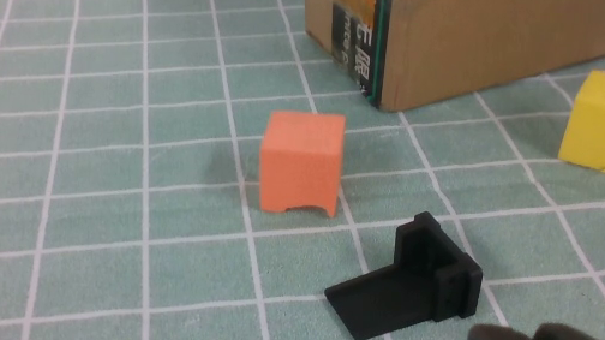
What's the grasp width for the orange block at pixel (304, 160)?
3.7cm
